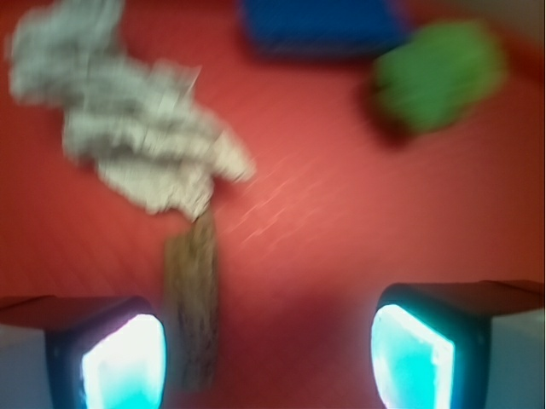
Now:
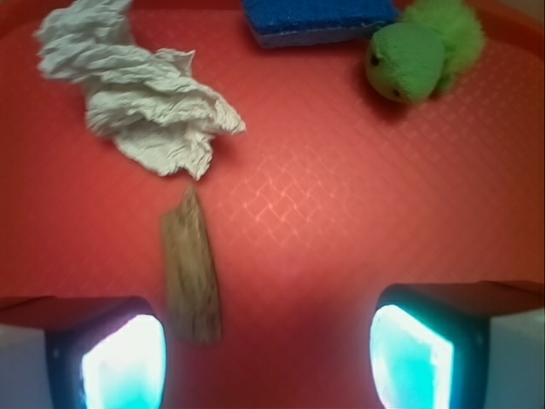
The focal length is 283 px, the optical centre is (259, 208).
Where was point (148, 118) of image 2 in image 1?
[136, 150]
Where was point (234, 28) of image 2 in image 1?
[235, 45]
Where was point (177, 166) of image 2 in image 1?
[169, 205]
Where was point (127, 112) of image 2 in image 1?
[111, 142]
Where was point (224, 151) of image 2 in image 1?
[220, 183]
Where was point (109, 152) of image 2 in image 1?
[89, 178]
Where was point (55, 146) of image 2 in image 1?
[28, 168]
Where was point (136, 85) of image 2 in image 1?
[123, 110]
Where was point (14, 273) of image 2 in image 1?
out of view
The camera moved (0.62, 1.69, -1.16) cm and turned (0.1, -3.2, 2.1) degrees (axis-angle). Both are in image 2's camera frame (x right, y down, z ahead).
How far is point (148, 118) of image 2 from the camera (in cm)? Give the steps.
In image 1: (136, 150)
Lens distortion: small
Without the rotation = (136, 150) rotated by (-0.1, 3.2, -2.1) degrees = (152, 156)
Disparity in y = 156 - 118 = 38 px
Pixels from centre = 156 - 208 = -52 px
Depth = (focal length · move down - pixels from centre · move ahead) / disparity = (283 · 1.69 - (-52) · (-1.16)) / 38 = (478.27 - 60.32) / 38 = 417.95 / 38 = 11.0 cm
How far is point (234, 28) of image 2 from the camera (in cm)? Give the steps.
In image 1: (235, 45)
Lens distortion: too large to triangulate
Depth by eye ≈ 14.0 cm
